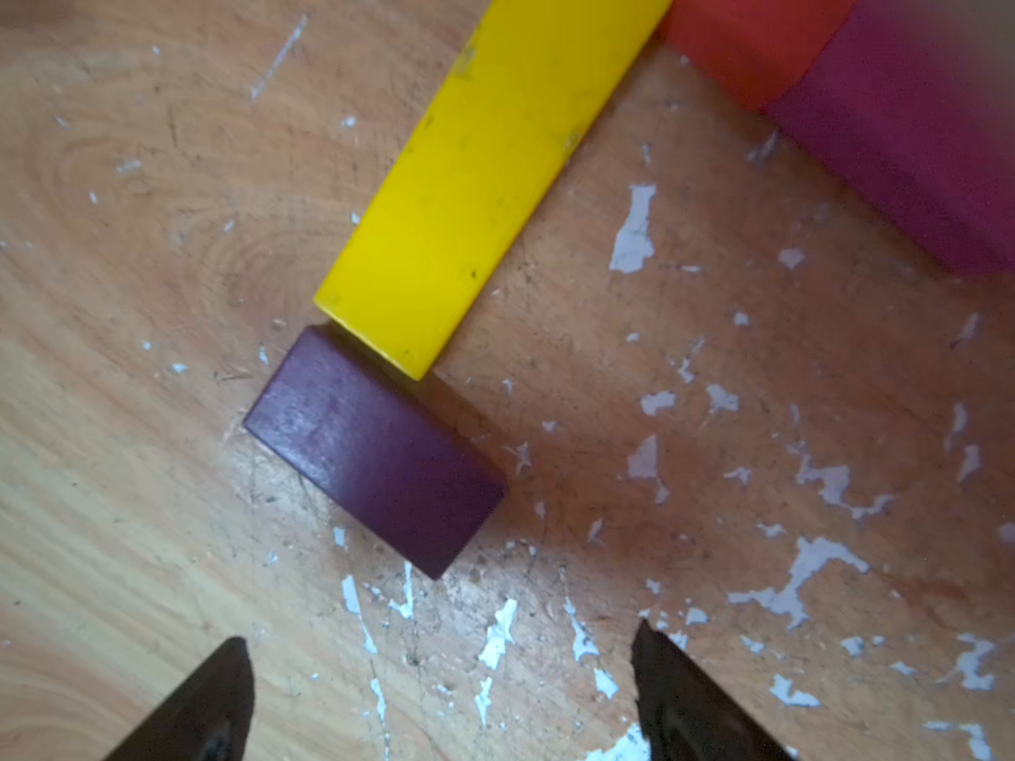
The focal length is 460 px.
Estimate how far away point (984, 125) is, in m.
0.093
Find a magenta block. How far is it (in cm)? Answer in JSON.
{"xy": [924, 142], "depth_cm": 9.3}
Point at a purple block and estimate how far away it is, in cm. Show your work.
Pixel: (376, 452)
Endpoints: (280, 365), (479, 526)
Apparent span = √((479 − 280)² + (526 − 365)²) = 256 px
Actual span ≈ 5.9 cm
Depth = focal length × actual span / apparent span = 460 × 5.9 / 256 = 10.6 cm
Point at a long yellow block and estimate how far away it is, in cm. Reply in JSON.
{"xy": [475, 176], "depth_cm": 10.0}
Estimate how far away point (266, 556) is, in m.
0.130
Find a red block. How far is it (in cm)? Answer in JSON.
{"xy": [746, 43], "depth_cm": 9.3}
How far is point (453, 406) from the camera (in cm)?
12.2
